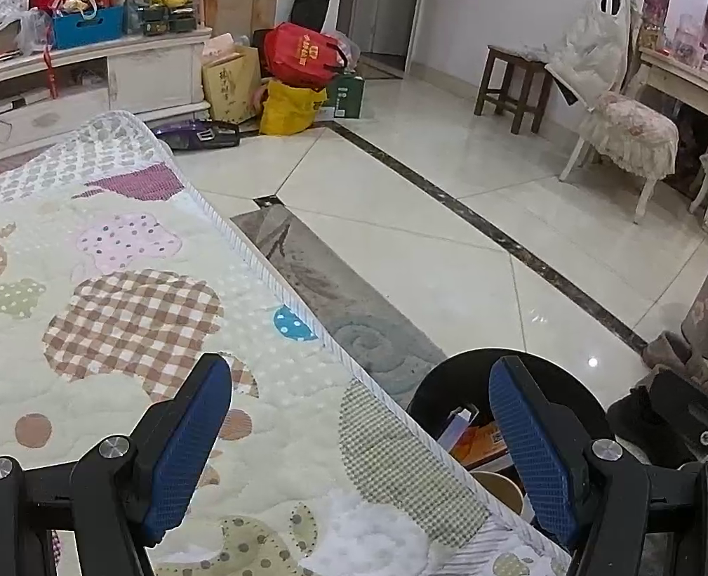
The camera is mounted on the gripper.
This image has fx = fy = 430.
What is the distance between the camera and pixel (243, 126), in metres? 1.879 metres
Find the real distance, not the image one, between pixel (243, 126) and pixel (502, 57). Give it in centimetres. 166.2 centimetres
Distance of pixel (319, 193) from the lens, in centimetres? 150.9 centimetres
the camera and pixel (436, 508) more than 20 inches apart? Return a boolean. false
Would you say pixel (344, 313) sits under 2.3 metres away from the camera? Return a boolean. true
